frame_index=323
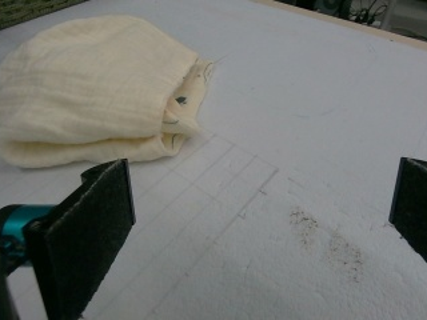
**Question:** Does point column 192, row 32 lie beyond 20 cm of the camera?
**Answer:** yep

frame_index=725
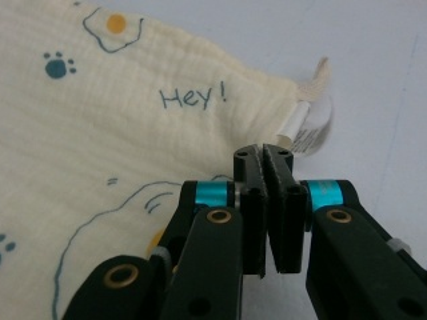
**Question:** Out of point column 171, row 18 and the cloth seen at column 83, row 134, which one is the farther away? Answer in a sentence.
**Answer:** Between point column 171, row 18 and the cloth seen at column 83, row 134, the more distant from the lens is point column 171, row 18.

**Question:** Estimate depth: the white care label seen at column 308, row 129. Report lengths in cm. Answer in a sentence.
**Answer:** Looking through the camera, the white care label seen at column 308, row 129 is about 12.0 cm away.

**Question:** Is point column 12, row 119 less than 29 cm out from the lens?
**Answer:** yep

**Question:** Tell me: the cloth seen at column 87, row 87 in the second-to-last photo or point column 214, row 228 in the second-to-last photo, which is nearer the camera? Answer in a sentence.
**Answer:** Out of the cloth seen at column 87, row 87 in the second-to-last photo and point column 214, row 228 in the second-to-last photo, closest to the camera is point column 214, row 228 in the second-to-last photo.

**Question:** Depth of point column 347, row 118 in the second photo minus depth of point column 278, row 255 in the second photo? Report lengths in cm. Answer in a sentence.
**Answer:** The range offset of point column 347, row 118 in the second photo beyond point column 278, row 255 in the second photo is 6.5 cm.

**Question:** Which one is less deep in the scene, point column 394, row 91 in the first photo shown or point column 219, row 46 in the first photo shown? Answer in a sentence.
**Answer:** The nearer to the camera, of point column 394, row 91 in the first photo shown and point column 219, row 46 in the first photo shown, is point column 394, row 91 in the first photo shown.

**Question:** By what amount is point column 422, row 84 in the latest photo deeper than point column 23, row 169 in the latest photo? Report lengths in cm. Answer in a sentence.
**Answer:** Along the depth axis, point column 422, row 84 in the latest photo lies beyond point column 23, row 169 in the latest photo by 3.4 cm.

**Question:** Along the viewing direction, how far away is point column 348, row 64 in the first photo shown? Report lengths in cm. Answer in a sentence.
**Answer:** Judging by eye, point column 348, row 64 in the first photo shown is 30.0 cm from the camera.

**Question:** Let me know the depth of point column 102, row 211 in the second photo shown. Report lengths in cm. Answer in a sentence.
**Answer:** The distance from the camera to point column 102, row 211 in the second photo shown is 11.4 cm.

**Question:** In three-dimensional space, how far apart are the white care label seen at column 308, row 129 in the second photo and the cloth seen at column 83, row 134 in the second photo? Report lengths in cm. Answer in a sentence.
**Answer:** The distance separating the white care label seen at column 308, row 129 in the second photo and the cloth seen at column 83, row 134 in the second photo is roughly 9.8 cm.

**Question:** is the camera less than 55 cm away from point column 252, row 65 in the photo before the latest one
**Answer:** yep

